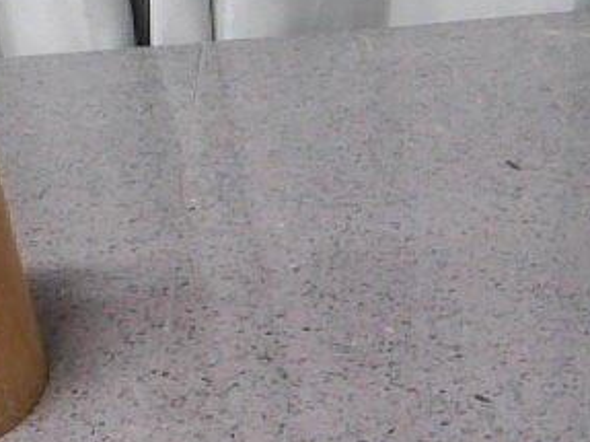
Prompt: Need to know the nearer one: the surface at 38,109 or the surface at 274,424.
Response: the surface at 274,424

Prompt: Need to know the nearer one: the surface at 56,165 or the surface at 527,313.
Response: the surface at 527,313

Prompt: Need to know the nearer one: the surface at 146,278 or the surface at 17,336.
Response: the surface at 17,336

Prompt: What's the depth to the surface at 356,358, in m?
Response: roughly 0.400 m

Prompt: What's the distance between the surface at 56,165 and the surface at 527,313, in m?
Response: roughly 0.268 m

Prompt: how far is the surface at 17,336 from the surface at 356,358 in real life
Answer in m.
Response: roughly 0.132 m

